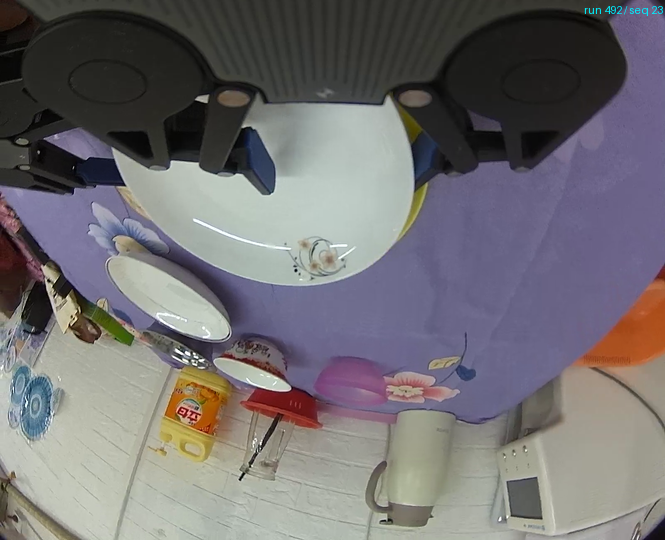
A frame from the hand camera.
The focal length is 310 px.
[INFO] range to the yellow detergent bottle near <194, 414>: 64.8 cm
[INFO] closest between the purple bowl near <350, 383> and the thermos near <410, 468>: the purple bowl
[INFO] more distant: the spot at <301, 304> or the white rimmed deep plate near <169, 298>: the white rimmed deep plate near <169, 298>
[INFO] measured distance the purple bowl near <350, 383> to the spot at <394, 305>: 14.1 cm
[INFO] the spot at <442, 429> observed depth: 53.1 cm
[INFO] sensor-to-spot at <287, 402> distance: 57.9 cm
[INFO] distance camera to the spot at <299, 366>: 48.2 cm
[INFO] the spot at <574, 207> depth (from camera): 14.3 cm
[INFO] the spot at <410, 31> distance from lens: 4.0 cm
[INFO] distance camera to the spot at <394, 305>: 27.3 cm
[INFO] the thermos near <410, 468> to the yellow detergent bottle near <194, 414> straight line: 51.0 cm
